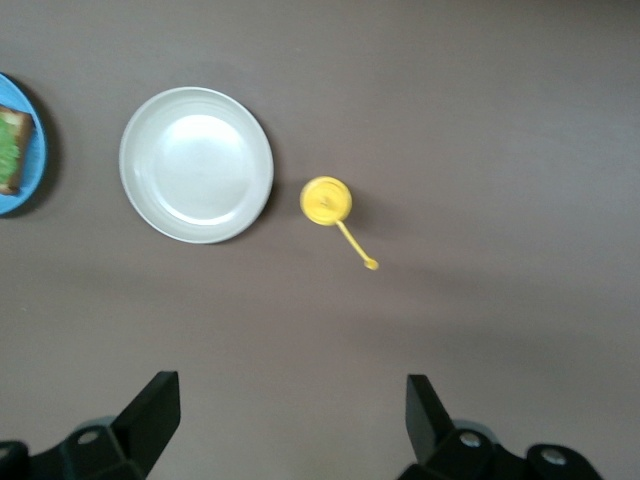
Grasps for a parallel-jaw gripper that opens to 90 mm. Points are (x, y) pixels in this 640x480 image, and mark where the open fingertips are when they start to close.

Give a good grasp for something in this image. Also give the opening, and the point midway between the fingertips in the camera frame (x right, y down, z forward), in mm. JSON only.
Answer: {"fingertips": [[308, 226], [356, 186]], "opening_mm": 64, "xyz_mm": [10, -36, 399]}

